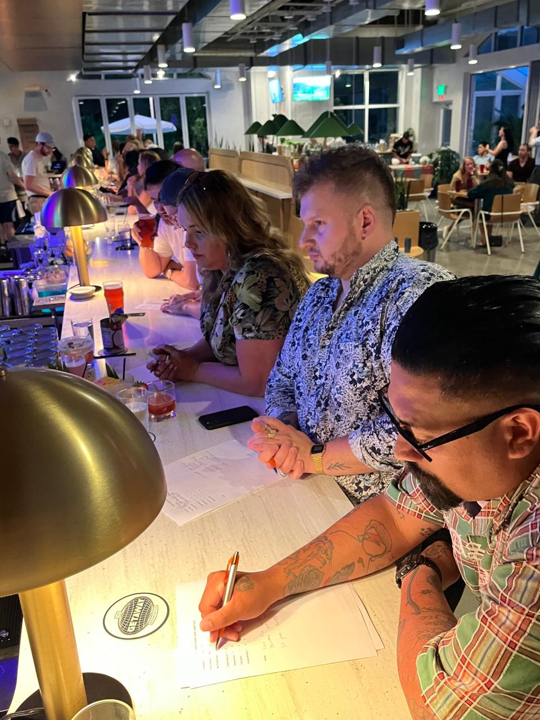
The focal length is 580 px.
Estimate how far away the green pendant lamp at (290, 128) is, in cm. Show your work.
Opposite edges: (276, 133), (305, 133)
Real size across the view ~ 40.9 cm
Size in the image = 305 - 276 = 29 px
Depth = focal length * real size / size in the image = 580 * 40.9 / 29 = 818.0 cm
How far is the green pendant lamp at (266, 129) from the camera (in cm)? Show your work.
Opposite edges: (258, 130), (277, 130)
Real size across the view ~ 30.5 cm
Size in the image = 277 - 258 = 19 px
Depth = focal length * real size / size in the image = 580 * 30.5 / 19 = 931.1 cm
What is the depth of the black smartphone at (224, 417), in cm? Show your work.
Opposite edges: (200, 424), (256, 411)
Real size across the view ~ 18.4 cm
Size in the image = sqrt((256 - 200)**2 + (424 - 411)**2) = 57 px
Depth = focal length * real size / size in the image = 580 * 18.4 / 57 = 187.2 cm
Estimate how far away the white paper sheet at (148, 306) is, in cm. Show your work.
Opposite edges: (135, 306), (163, 304)
Real size across the view ~ 15.0 cm
Size in the image = sqrt((163 - 135)**2 + (306 - 304)**2) = 28 px
Depth = focal length * real size / size in the image = 580 * 15.0 / 28 = 310.7 cm
